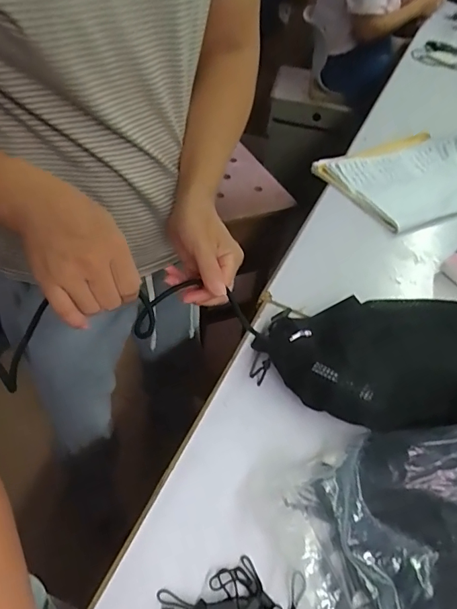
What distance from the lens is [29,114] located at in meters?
0.409

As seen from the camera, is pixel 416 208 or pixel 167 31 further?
pixel 416 208

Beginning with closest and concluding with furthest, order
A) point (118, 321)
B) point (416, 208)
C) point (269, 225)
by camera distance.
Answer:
point (118, 321) → point (416, 208) → point (269, 225)

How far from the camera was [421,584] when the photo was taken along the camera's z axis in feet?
1.032

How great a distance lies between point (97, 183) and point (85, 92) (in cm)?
8.8

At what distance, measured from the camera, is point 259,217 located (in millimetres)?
1119

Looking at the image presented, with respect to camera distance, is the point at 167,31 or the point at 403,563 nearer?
the point at 403,563

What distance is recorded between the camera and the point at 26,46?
1.183 ft

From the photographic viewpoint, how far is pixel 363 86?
1.835 meters

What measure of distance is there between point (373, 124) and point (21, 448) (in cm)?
116.5

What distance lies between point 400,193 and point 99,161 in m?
0.555

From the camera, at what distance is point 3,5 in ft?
1.054

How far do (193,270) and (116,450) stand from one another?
82.1 centimetres

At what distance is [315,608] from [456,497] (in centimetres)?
13.9

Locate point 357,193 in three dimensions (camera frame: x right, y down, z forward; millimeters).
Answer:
(214, -186, 780)

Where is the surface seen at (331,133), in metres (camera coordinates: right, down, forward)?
(0.433, -0.729, 1.979)

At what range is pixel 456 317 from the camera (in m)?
0.475

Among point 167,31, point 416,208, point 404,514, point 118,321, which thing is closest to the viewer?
point 404,514

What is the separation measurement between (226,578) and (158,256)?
13.85 inches

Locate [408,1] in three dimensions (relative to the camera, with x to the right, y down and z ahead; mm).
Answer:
(618, -1055, 1650)

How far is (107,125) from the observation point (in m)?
0.449

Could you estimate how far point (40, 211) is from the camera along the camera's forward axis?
331mm

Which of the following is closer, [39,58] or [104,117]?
[39,58]
